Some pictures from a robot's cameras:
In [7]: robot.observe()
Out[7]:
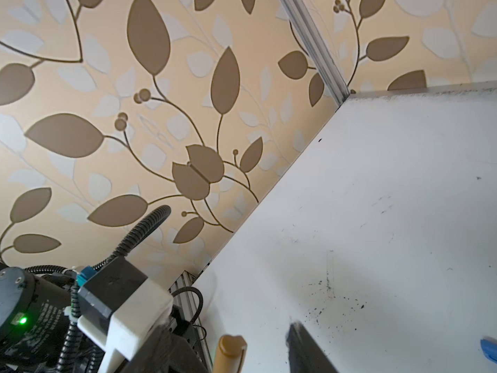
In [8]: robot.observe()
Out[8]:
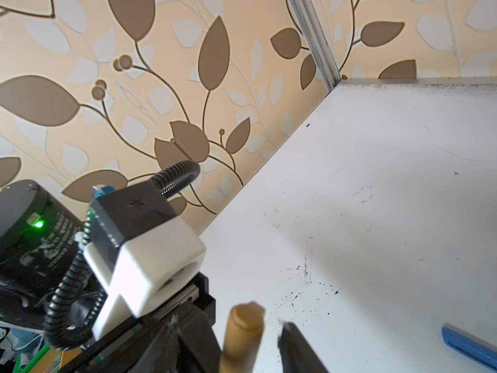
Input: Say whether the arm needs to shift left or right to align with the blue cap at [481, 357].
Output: Right
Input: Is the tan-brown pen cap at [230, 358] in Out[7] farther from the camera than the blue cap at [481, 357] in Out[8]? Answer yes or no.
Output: No
